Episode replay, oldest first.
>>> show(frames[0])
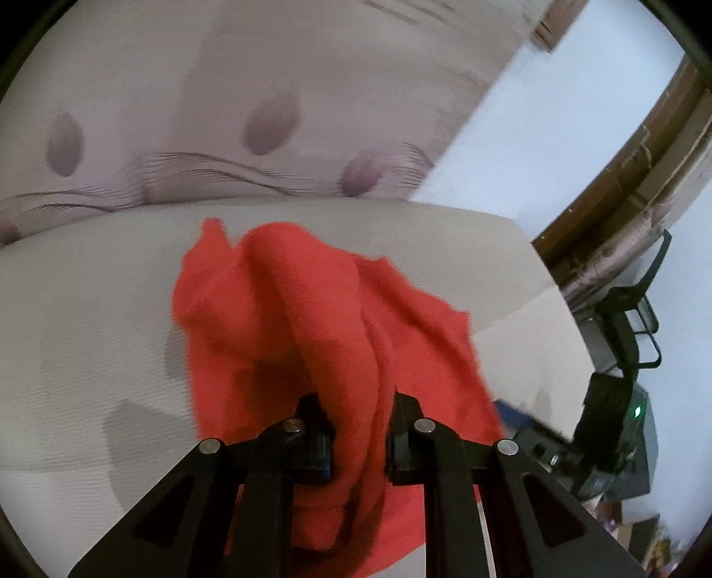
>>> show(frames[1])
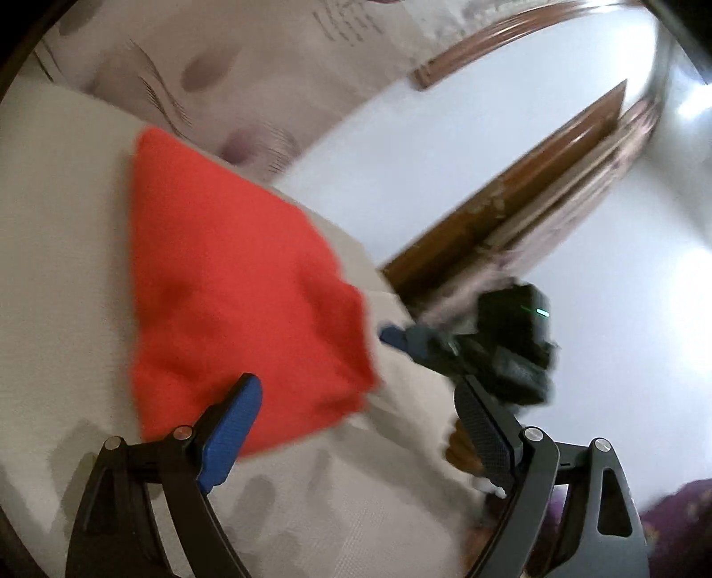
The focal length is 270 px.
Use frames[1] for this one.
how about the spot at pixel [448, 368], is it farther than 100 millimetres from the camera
yes
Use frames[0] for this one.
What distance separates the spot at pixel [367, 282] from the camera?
about 259 millimetres
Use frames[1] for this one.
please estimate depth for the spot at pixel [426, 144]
about 520 millimetres
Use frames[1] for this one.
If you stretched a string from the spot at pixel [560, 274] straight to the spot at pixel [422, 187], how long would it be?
about 1219 millimetres
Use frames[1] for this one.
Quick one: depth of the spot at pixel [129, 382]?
about 91 millimetres
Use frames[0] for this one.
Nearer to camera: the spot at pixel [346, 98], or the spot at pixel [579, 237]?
the spot at pixel [346, 98]
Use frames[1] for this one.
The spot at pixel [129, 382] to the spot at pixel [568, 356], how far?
about 1774 millimetres
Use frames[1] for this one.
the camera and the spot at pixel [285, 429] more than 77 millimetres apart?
yes
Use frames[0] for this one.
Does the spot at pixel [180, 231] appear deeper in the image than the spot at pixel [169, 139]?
yes
